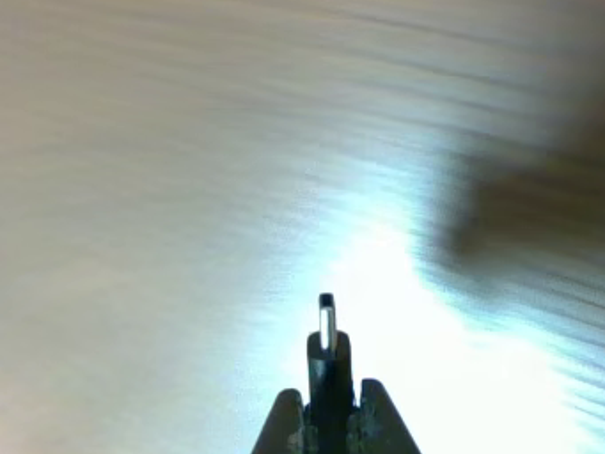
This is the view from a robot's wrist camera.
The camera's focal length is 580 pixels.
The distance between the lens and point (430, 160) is 119 mm.
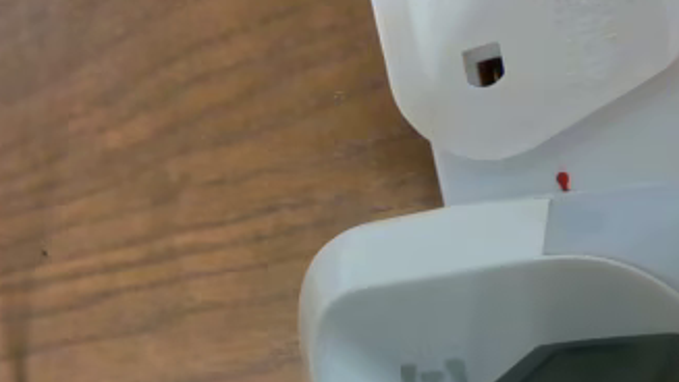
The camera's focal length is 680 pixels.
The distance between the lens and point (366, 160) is 147 mm.
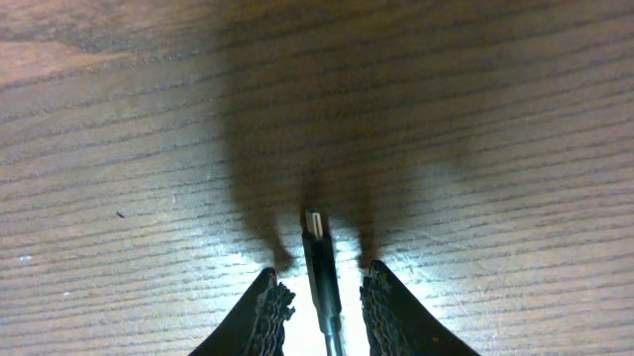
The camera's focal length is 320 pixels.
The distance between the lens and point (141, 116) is 89 mm.
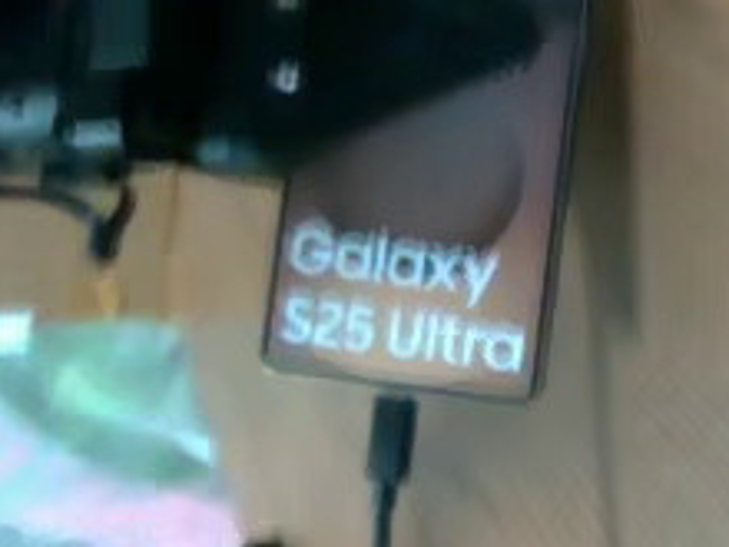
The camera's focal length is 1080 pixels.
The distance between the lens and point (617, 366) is 282 mm.
